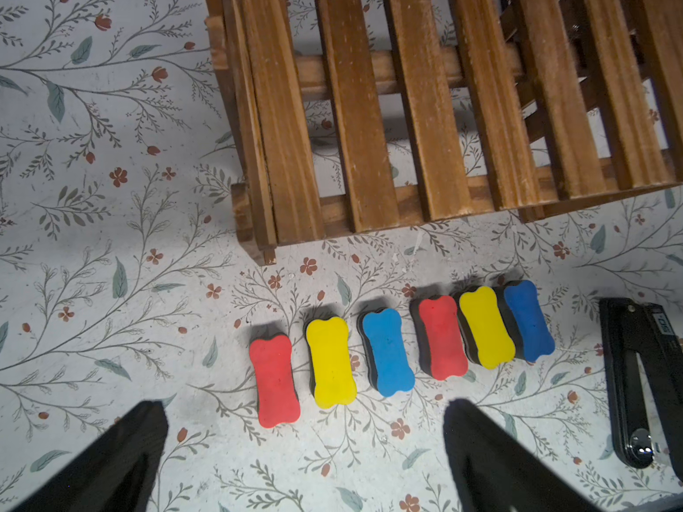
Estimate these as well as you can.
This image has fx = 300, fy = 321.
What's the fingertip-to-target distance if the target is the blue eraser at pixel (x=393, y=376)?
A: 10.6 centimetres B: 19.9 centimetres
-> B: 19.9 centimetres
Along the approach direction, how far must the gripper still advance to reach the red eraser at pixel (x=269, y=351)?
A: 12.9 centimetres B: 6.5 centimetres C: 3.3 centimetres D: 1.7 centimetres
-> A: 12.9 centimetres
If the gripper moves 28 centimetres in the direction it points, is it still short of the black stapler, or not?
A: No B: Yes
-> A: No
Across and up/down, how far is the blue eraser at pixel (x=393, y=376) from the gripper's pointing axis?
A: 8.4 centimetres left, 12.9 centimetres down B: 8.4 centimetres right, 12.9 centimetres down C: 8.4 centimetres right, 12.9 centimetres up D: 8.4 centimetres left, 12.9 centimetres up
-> B: 8.4 centimetres right, 12.9 centimetres down
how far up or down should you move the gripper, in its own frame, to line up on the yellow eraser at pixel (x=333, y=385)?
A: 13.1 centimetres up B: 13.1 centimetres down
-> B: 13.1 centimetres down
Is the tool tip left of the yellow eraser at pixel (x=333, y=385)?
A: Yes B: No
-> A: Yes
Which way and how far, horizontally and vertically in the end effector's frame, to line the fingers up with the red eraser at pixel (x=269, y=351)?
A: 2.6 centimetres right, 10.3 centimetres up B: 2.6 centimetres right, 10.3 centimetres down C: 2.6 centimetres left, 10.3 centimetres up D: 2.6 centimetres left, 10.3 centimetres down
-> D: 2.6 centimetres left, 10.3 centimetres down
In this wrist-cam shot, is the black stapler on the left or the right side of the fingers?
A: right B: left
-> A: right
